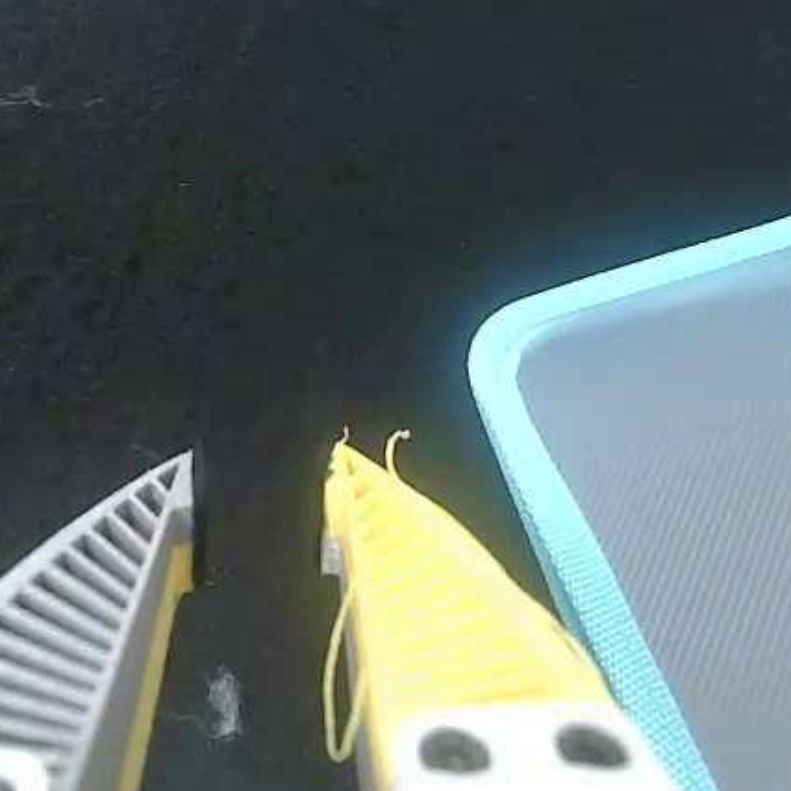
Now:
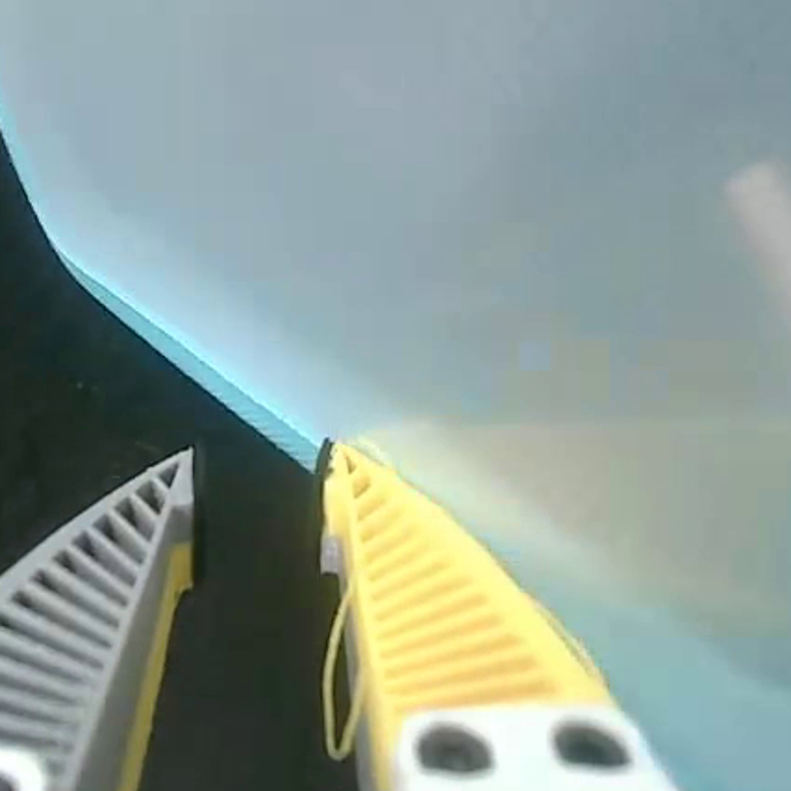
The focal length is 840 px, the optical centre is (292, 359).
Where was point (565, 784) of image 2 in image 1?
on the gripper
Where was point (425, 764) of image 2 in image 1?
on the gripper
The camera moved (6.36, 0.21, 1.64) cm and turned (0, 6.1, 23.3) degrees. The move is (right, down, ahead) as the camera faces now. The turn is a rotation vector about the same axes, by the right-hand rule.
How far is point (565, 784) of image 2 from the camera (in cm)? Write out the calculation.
Same point in image 1: it moves with the camera, so can't triangulate
Depth by eye ≈ 6.7 cm
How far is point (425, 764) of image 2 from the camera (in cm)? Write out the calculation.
Same point in image 1: it moves with the camera, so can't triangulate
Depth by eye ≈ 7.2 cm
